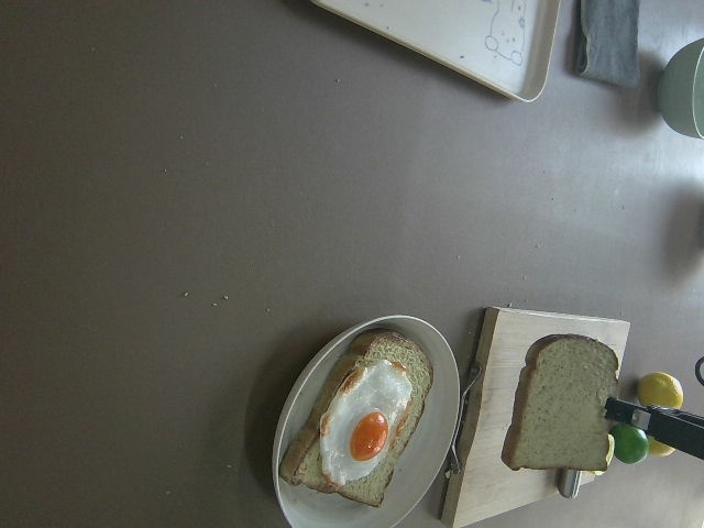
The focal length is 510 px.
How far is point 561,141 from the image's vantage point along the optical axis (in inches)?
22.59

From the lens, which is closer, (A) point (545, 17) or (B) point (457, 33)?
(B) point (457, 33)

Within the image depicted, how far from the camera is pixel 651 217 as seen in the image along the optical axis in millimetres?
757

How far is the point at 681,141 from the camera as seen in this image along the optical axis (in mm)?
780

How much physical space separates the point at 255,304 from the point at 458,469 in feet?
1.01

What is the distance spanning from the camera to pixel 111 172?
0.29 meters

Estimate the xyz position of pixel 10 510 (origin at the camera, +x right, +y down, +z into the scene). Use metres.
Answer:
(-0.194, 0.138, 0.287)

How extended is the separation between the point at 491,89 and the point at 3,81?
0.39m

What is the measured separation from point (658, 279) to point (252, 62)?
744 millimetres

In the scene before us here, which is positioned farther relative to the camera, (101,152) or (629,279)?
(629,279)

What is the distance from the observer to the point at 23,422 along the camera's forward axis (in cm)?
28.4

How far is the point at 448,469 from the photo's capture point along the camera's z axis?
0.54m

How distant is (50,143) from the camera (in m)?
0.27

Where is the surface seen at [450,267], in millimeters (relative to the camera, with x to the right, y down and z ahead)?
(94, 1, 490)

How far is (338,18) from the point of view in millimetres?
368

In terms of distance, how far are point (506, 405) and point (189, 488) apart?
13.76 inches

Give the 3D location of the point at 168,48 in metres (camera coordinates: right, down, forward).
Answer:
(-0.108, -0.128, 0.300)

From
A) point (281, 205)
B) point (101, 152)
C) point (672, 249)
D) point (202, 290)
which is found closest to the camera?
point (101, 152)

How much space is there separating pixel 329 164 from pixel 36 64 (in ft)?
0.63

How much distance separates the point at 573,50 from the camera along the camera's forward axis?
55.9 centimetres

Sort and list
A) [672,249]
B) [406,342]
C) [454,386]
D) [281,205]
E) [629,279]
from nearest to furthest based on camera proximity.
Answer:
[281,205] → [406,342] → [454,386] → [629,279] → [672,249]

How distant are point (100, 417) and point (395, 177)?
27.7 centimetres

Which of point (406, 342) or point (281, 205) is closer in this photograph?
point (281, 205)
